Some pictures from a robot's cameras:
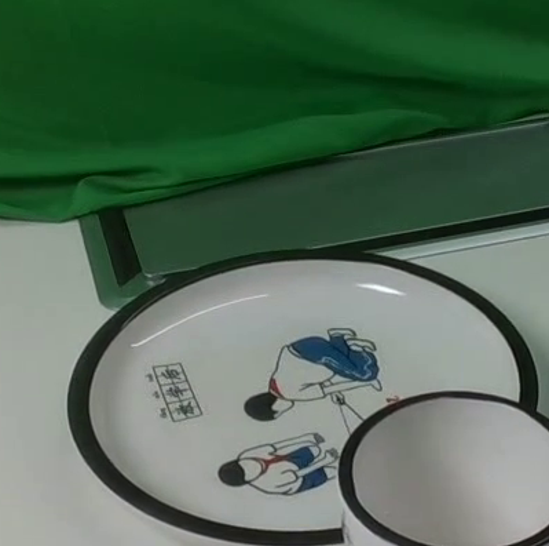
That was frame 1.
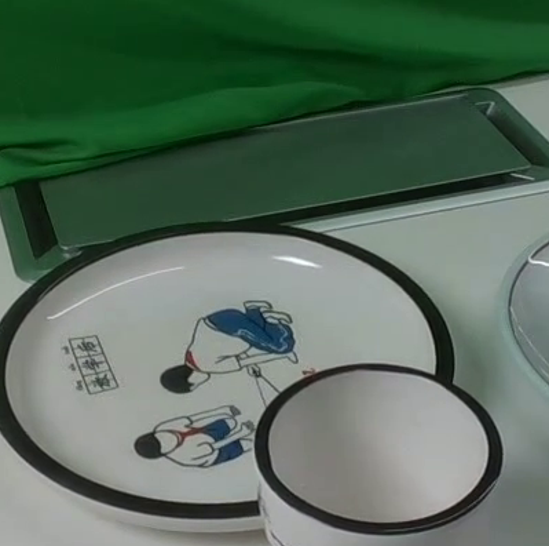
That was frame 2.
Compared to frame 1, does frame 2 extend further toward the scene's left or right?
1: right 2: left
1
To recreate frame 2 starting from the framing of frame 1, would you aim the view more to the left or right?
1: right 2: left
1
